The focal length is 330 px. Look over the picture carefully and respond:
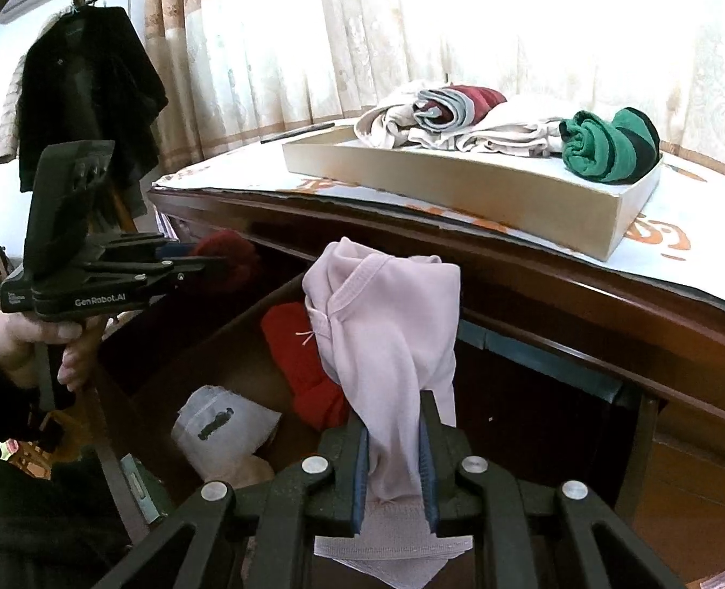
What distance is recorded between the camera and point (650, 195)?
0.18m

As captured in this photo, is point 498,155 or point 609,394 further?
point 498,155

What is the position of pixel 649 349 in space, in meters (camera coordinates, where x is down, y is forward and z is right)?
(0.022, 0.105, 0.128)

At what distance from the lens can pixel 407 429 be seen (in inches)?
3.77

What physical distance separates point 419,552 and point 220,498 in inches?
3.09

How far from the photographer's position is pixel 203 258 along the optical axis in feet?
0.67

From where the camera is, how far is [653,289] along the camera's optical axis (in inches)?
3.80

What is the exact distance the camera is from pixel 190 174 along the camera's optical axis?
481mm

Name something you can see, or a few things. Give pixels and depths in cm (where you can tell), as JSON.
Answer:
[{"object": "pale pink underwear", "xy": [392, 343], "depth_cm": 10.7}, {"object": "dark jacket", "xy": [85, 90]}]

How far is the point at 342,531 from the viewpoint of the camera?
60 millimetres

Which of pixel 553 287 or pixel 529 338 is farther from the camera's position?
pixel 529 338

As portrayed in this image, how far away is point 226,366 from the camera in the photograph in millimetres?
318

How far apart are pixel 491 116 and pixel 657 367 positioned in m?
0.27

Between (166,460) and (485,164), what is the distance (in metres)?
0.32

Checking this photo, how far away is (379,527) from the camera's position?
0.312 ft

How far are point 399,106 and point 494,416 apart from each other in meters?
0.31

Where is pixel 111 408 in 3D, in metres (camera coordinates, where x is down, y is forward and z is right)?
(0.087, 0.199, -0.208)

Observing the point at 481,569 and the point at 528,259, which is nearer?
the point at 481,569
